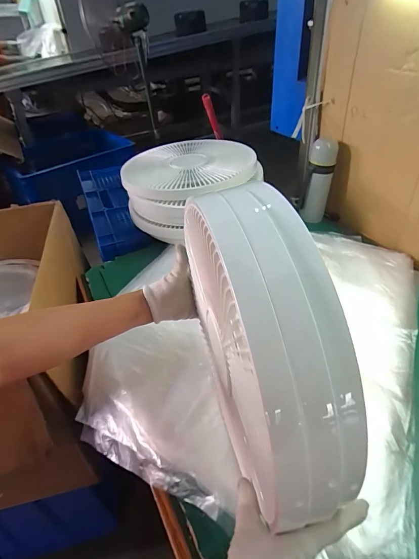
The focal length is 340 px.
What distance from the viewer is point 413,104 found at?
66.9cm

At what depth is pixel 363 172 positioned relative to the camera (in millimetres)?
847

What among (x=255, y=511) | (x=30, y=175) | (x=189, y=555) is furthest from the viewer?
(x=30, y=175)

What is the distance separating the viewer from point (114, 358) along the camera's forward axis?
0.604 meters

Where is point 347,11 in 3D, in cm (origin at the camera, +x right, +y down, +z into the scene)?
(28.5, -55.2, 71.0)

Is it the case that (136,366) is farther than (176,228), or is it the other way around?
(176,228)

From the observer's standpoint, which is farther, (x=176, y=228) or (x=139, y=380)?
(x=176, y=228)

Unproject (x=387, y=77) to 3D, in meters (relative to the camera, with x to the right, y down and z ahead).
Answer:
(0.351, -0.397, 0.679)

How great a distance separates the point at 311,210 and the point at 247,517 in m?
0.773

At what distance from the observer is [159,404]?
0.532 m

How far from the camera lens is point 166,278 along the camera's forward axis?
514mm

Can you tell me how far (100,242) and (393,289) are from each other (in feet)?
2.277

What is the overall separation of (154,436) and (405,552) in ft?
1.079

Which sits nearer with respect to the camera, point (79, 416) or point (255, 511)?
point (255, 511)

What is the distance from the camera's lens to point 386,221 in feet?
2.744

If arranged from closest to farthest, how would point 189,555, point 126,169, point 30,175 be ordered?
point 189,555 → point 126,169 → point 30,175

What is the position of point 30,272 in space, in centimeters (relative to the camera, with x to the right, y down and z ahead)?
(-46.1, -1.9, 88.5)

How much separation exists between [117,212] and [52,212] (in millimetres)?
216

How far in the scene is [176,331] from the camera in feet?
2.088

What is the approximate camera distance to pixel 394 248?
0.841 m

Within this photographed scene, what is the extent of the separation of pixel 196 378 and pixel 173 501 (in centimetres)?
17.1

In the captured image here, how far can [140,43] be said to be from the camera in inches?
95.03

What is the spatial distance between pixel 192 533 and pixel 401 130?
801 mm
